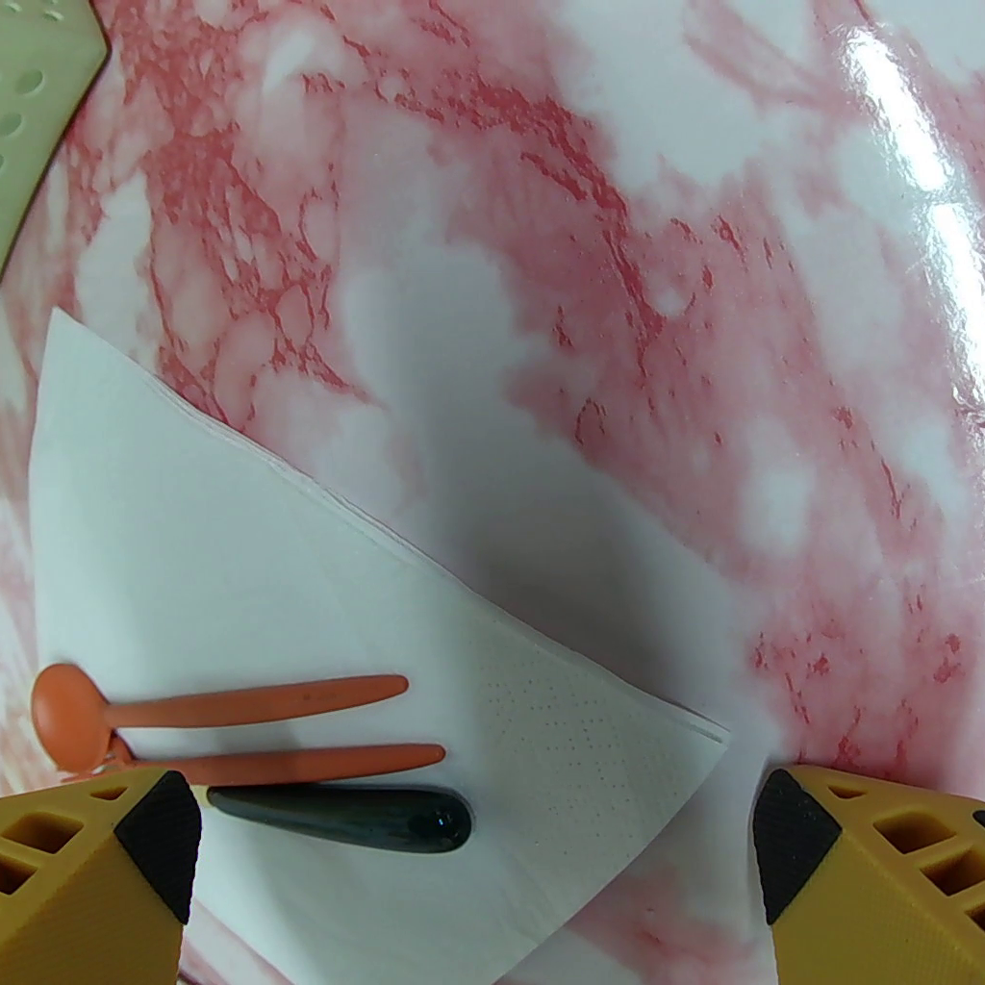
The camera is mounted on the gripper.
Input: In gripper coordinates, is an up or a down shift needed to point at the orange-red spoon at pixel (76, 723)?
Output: down
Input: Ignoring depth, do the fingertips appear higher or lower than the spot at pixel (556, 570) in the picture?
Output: lower
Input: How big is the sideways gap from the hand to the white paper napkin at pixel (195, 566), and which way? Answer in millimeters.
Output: 57 mm to the left
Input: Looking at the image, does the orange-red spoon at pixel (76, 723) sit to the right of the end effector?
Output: nope
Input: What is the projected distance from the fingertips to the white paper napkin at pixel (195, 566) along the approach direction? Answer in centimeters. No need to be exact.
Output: 6 cm
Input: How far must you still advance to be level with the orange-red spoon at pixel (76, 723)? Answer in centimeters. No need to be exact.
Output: 7 cm
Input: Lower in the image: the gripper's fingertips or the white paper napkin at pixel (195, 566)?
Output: the gripper's fingertips
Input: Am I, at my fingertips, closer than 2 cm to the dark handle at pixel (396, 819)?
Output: nope
